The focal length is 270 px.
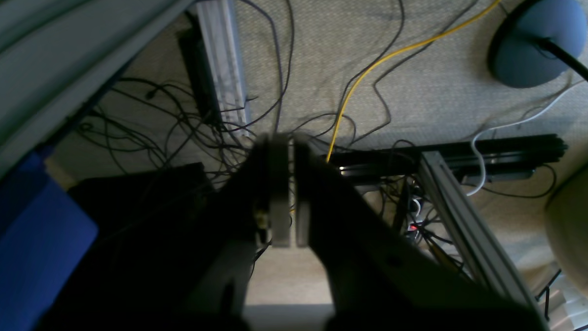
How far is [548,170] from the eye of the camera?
886 mm

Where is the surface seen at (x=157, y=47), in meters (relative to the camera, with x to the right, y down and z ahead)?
(-0.304, -0.262, 0.590)

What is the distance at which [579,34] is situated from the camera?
1.909 ft

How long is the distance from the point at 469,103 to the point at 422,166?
204 millimetres

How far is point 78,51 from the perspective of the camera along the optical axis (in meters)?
0.149

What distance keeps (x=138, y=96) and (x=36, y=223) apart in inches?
25.96

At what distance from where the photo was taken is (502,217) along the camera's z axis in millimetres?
1048

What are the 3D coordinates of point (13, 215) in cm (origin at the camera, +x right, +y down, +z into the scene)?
(-11.2, 2.0, 10.3)

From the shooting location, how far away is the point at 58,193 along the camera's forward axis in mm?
120

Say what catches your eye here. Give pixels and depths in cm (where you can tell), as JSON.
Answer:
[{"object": "aluminium frame rail", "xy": [464, 219], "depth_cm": 59.6}, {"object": "yellow cable", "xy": [366, 72]}]

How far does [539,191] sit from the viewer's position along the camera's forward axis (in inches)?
37.60

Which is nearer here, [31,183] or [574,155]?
[31,183]

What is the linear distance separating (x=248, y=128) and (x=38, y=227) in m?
0.640

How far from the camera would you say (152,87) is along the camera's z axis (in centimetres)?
65.2

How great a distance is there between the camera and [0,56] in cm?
11.4

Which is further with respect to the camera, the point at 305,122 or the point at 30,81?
the point at 305,122

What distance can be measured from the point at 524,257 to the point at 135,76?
5.682ft

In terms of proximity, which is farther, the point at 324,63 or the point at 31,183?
the point at 324,63
